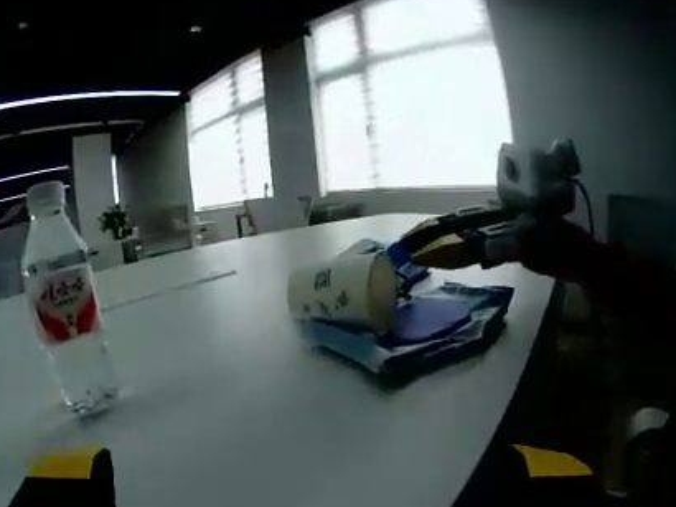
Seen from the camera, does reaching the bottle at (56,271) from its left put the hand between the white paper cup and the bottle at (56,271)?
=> no
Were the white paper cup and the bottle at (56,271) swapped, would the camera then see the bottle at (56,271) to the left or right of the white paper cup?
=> right
